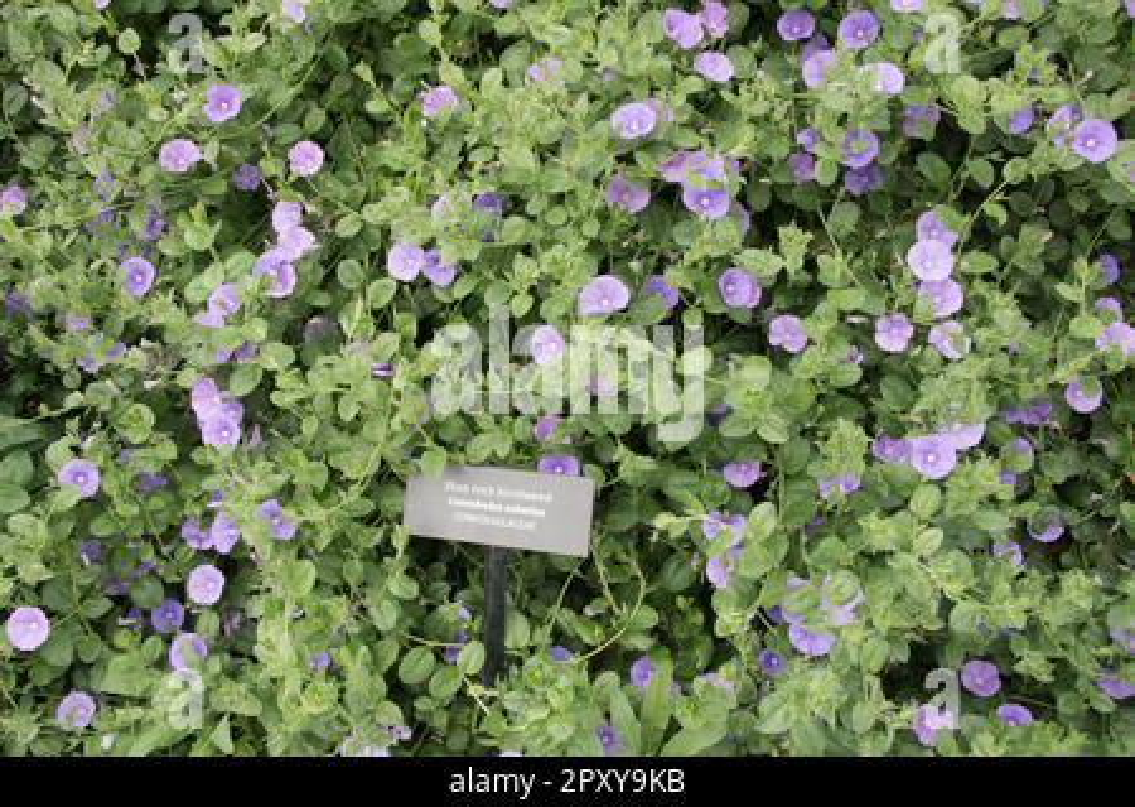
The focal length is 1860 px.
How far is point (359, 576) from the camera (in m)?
1.037
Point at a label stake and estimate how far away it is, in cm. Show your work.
Location: (493, 614)
Endpoints: (490, 684), (495, 548)
Span in the image = sqrt((495 - 490)^2 + (684 - 548)^2) = 136 px
Physical span: about 7.5 cm
Depth = focal length * physical span / span in the image = 1860 * 7.5 / 136 = 102.6 cm
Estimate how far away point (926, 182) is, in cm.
113.5
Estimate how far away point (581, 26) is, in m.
1.083
